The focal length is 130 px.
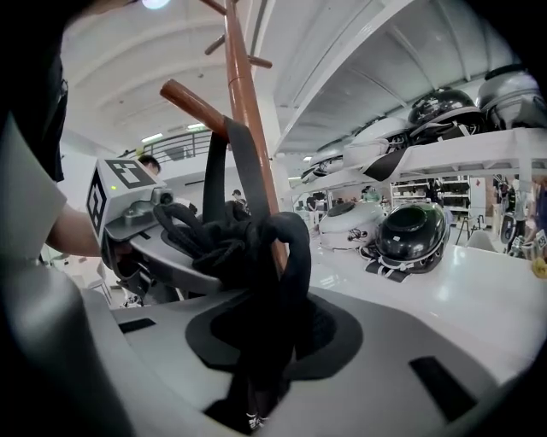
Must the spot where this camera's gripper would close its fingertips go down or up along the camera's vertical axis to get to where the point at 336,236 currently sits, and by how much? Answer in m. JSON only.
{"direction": "down", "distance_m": 0.048}

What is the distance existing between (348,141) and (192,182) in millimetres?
4340

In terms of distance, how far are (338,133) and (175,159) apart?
469.5 centimetres

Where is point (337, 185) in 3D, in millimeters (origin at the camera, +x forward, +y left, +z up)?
(556, -291, 158)

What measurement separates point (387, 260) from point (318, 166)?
608 millimetres

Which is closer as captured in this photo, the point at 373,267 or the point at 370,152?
the point at 370,152

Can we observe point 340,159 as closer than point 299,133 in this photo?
Yes

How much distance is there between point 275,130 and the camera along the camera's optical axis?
1.252 metres

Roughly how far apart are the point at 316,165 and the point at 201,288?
82.3 cm

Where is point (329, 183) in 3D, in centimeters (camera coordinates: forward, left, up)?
(54.7, -24.8, 16.6)

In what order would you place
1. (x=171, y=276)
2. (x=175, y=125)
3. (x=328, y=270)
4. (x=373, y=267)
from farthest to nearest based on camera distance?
(x=175, y=125), (x=328, y=270), (x=373, y=267), (x=171, y=276)

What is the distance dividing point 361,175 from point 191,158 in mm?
4711

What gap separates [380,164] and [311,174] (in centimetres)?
39.2

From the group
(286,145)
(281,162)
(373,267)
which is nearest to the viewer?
(373,267)

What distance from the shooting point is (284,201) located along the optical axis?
1.326m

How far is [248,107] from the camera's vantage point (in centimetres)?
12.6

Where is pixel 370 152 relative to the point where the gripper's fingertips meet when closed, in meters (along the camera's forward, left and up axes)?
(0.178, -0.271, 0.239)

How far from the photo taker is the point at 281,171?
128.5 centimetres

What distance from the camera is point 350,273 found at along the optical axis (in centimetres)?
51.5

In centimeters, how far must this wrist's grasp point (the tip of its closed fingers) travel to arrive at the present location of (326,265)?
64.8

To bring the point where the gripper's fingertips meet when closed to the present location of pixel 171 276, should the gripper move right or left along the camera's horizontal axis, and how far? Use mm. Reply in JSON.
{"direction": "left", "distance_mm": 84}

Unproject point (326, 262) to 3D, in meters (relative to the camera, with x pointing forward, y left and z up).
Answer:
(0.682, -0.296, -0.243)

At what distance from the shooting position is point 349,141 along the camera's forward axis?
670mm

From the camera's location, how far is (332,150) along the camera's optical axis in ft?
2.244

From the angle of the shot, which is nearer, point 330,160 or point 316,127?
point 330,160

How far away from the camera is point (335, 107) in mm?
570

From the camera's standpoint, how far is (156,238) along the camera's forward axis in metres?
0.104
